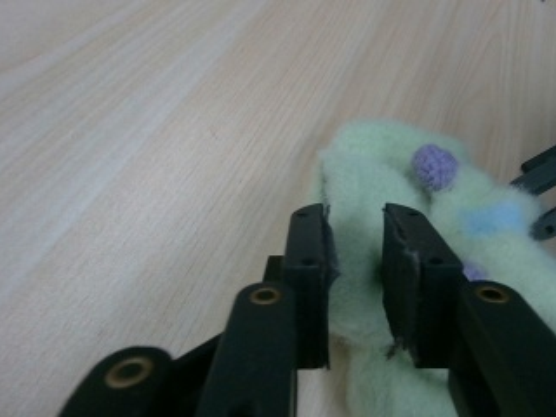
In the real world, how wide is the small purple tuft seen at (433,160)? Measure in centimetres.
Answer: 1.4 centimeters.
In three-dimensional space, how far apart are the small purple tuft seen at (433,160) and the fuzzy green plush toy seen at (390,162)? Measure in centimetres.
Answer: 1.7 centimeters.
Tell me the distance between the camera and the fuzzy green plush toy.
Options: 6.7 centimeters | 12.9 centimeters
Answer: 12.9 centimeters
